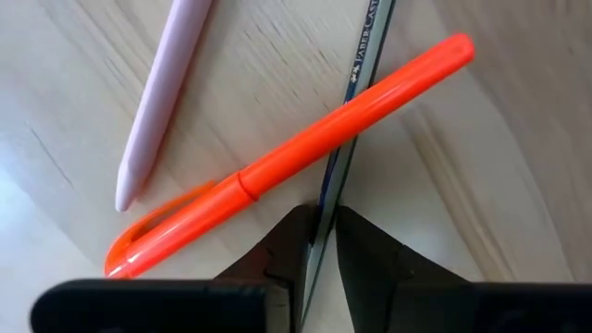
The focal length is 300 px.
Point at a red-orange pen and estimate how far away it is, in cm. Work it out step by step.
Location: (296, 153)
Opposite edges: (103, 269), (470, 39)
Size in pixels = √((470 − 103)² + (269 − 39)²) = 433 px
Real size ≈ 13.2 cm
Depth = focal length × real size / size in pixels = 300 × 13.2 / 433 = 9.1 cm
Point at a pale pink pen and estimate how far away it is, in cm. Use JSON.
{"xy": [162, 92], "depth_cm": 9.4}
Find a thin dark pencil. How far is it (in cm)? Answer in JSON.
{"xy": [365, 55], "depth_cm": 9.2}
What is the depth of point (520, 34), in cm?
9.4
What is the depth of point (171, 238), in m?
0.096
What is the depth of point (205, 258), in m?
0.113
